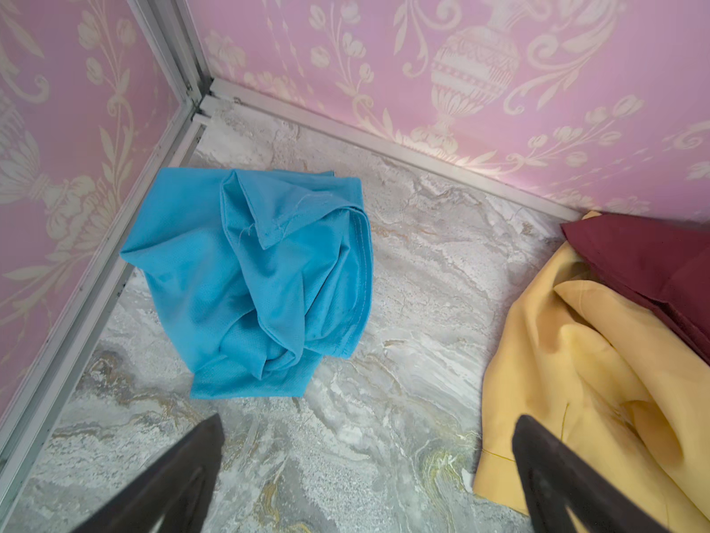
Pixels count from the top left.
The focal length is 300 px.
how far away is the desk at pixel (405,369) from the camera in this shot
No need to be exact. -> ~13 inches
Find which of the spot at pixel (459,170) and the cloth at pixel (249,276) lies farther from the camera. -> The spot at pixel (459,170)
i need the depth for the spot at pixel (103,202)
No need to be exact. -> ~13 inches
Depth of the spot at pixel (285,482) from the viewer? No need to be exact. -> ~11 inches
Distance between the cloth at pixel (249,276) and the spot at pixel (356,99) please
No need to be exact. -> ~10 inches
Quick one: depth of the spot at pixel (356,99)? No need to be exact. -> ~15 inches
